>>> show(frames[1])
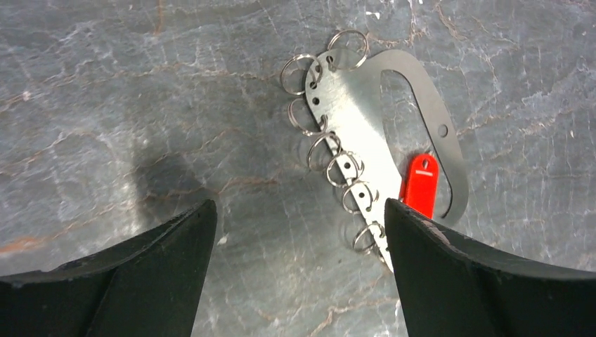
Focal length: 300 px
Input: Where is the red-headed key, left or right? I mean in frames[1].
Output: right
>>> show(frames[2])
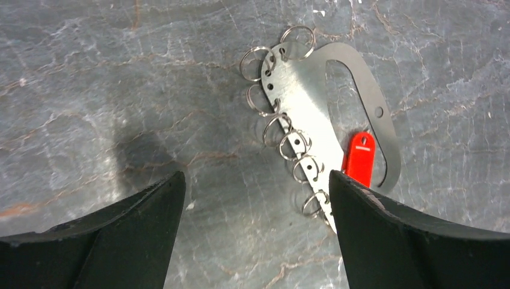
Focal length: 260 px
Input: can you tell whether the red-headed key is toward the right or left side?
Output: right
